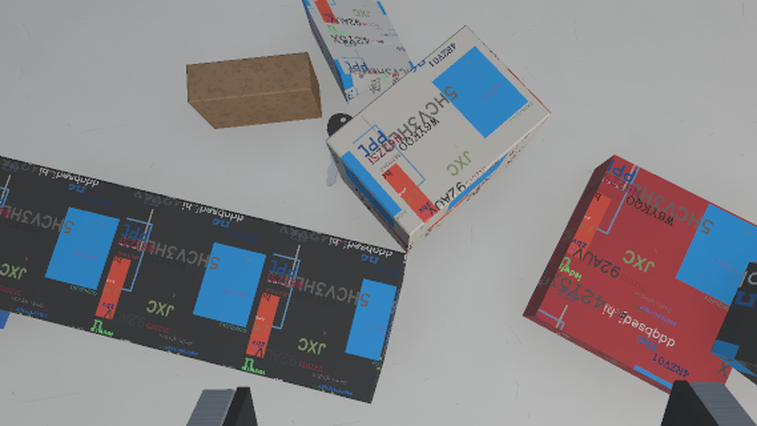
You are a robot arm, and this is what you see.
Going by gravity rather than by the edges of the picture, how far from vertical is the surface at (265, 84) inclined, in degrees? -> 90 degrees
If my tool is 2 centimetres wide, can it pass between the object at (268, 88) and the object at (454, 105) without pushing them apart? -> Yes
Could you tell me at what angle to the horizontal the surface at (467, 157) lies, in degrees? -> 0 degrees
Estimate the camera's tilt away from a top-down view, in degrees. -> 11 degrees
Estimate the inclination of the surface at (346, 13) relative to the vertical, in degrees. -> 49 degrees
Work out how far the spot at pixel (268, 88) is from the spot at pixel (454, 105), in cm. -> 11 centimetres
